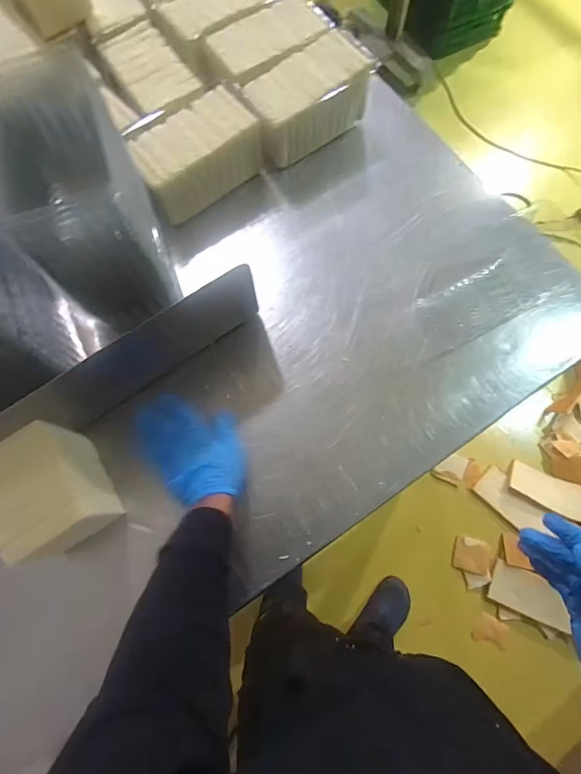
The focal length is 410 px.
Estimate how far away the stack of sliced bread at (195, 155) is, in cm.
63.7
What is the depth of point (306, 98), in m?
0.613
